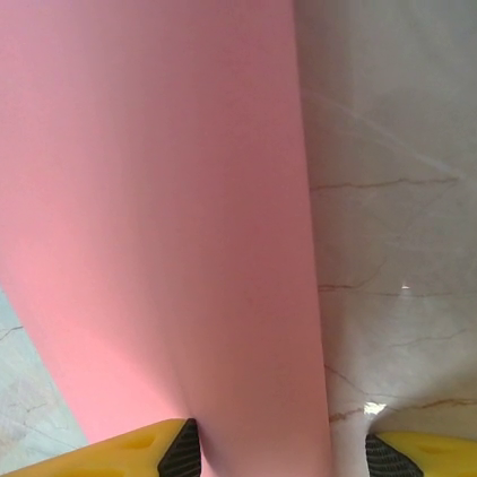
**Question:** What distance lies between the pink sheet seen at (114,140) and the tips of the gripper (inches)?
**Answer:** About 2.6 in.

